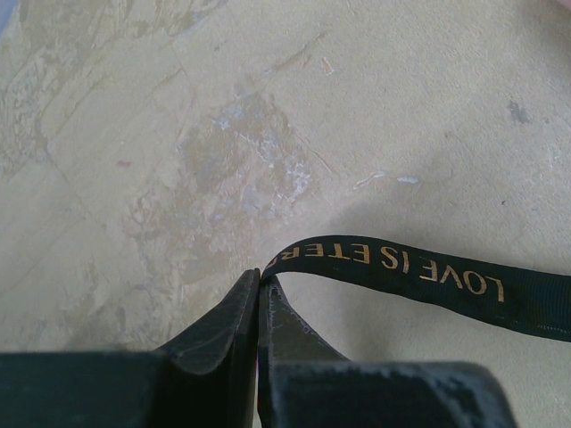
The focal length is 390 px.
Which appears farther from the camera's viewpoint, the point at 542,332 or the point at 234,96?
the point at 234,96

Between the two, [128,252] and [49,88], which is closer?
[128,252]

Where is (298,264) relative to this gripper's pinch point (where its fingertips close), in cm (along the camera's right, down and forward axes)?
(1.4, -0.8, -1.7)

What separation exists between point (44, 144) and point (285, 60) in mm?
224

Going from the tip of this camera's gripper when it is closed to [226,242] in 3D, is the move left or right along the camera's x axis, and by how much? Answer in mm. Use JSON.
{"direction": "left", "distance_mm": 27}

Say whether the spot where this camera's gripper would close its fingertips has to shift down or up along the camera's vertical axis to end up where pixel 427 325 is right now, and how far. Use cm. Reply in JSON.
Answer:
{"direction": "down", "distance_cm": 2.9}

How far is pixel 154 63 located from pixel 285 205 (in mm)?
135

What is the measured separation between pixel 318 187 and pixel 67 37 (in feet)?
0.79

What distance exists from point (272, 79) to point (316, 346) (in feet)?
0.57

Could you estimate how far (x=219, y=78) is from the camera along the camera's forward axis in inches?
9.19

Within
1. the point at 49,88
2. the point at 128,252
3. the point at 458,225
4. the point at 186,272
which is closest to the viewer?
the point at 458,225

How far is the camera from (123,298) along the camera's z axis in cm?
27.9

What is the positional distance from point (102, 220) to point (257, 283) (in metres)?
0.20

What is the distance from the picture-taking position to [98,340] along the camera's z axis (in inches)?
11.51

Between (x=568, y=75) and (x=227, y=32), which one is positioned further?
(x=227, y=32)

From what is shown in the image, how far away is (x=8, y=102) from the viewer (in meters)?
0.33

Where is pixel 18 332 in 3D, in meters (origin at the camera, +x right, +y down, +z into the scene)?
(-0.242, 0.107, 0.341)

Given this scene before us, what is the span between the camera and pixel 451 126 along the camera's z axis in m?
0.18

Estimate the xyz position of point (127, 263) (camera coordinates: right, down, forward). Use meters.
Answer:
(-0.114, 0.036, 0.275)

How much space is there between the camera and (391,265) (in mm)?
135

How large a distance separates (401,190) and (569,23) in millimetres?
94

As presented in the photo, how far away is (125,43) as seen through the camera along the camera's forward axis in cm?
26.7

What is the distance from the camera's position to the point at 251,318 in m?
0.10

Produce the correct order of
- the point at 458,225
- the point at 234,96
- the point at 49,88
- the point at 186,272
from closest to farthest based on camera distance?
1. the point at 458,225
2. the point at 234,96
3. the point at 186,272
4. the point at 49,88

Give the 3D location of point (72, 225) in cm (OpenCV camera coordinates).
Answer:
(-16.9, 0.9, 30.1)

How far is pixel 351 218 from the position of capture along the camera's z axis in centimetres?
20.1

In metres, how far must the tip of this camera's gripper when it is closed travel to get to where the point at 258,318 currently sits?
0.05
